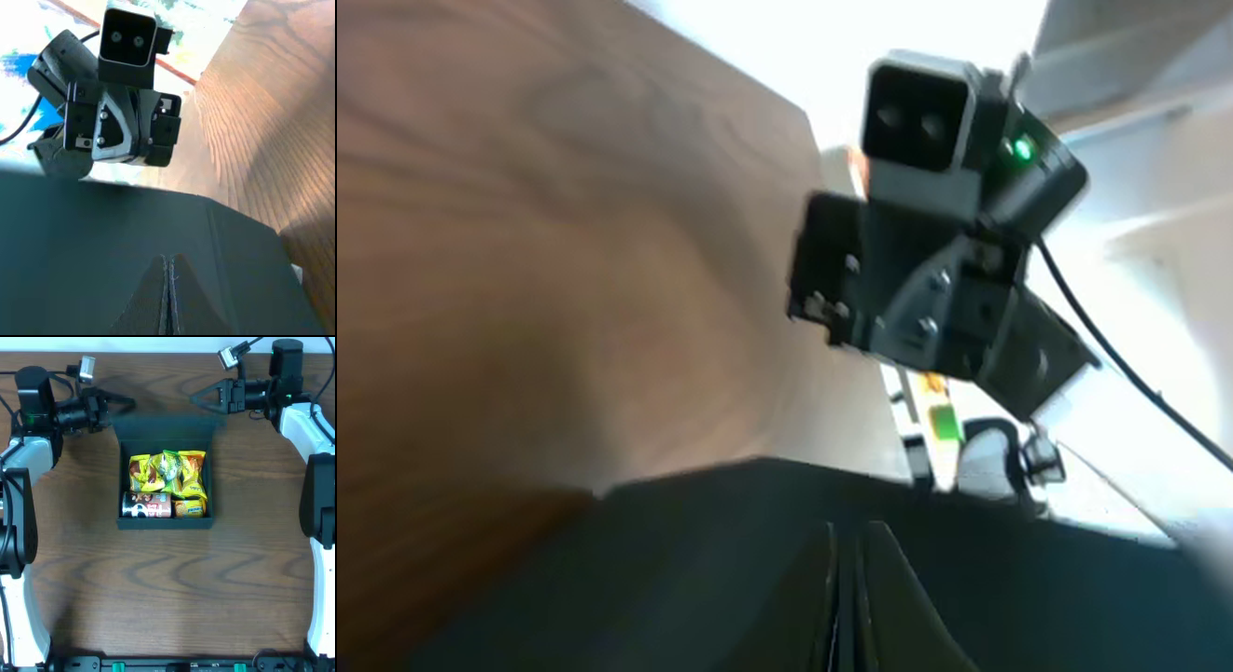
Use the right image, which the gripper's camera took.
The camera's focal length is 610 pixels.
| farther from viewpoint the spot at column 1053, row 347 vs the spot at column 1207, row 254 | the spot at column 1207, row 254 |
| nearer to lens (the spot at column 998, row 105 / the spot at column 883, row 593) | the spot at column 883, row 593 |
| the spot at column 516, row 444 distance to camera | 0.26 m |
